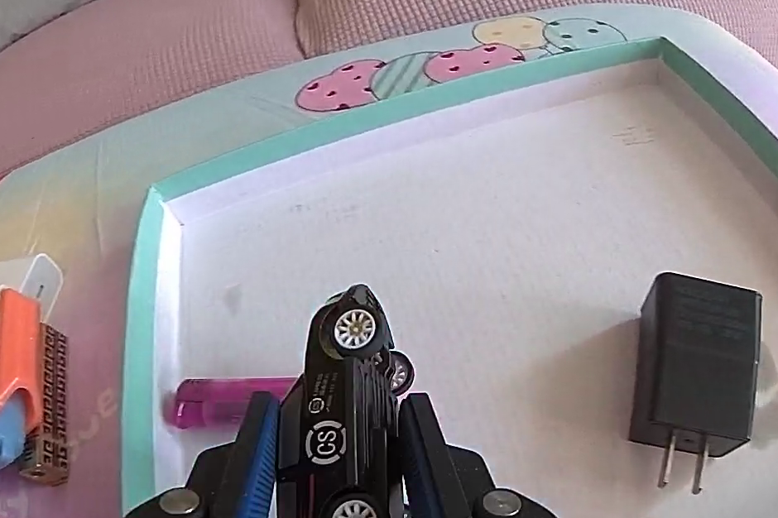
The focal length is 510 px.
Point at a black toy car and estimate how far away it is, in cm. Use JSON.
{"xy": [340, 478], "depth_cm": 9.6}
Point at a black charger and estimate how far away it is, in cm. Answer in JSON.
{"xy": [698, 347], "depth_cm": 12.4}
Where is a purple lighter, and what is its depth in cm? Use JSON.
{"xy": [202, 404], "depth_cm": 18.0}
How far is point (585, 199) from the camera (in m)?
0.20
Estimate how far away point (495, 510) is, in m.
0.07
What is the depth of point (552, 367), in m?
0.16
